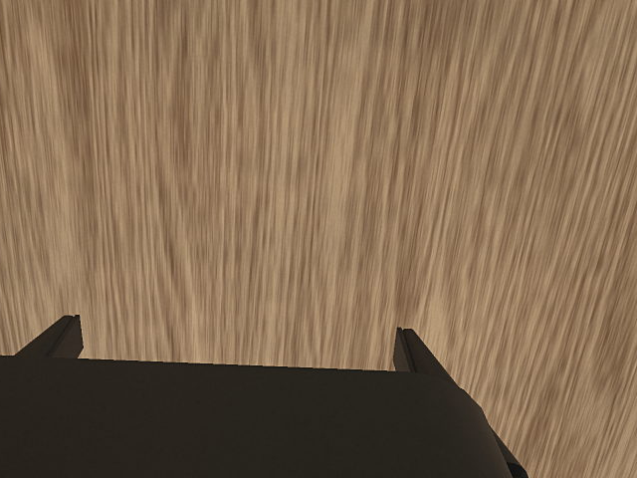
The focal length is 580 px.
### Find how much the point at x=607, y=28 is above or below the end effector axis, per the wrist camera. I need it in metres.
Shift 0.062m up to line up.

### Distance from the jaw tips to the point at x=607, y=28 along the approach axis, in metres?
The point at x=607, y=28 is 0.064m ahead.

### Which way should the end effector shift to line up with the point at x=78, y=273, left or right?
It's left for the point at x=78, y=273.

### What distance along the pointing axis separates the jaws from the point at x=78, y=273, in metres?
Approx. 0.068m.

### so is the point at x=607, y=28 left of the tool tip or what
Return a boolean.
False

